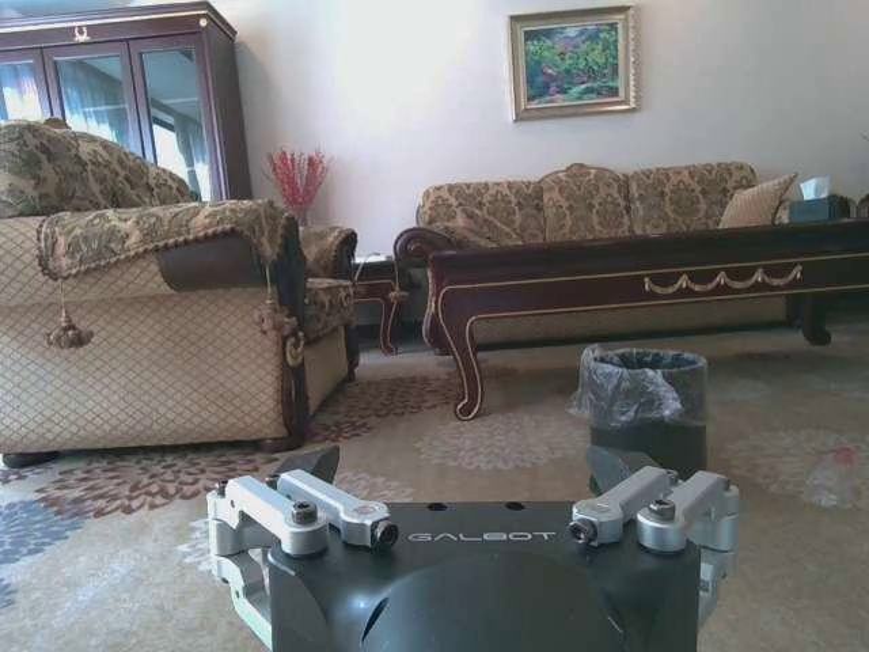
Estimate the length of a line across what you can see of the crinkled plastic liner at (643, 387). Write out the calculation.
Actual size ≈ 21.9 cm
Edges: (581, 385), (705, 389)
Size in pixels = sqrt((705 - 581)^2 + (389 - 385)^2) = 124 px
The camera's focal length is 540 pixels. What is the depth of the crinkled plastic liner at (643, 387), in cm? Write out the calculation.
Depth = focal length * actual size / size in pixels = 540 * 21.9 / 124 = 95.4 cm
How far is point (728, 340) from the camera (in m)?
2.514
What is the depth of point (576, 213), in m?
3.240
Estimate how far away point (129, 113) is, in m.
3.154
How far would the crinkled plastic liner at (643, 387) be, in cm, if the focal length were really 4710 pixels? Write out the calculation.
Depth = focal length * actual size / size in pixels = 4710 * 21.9 / 124 = 831.8 cm
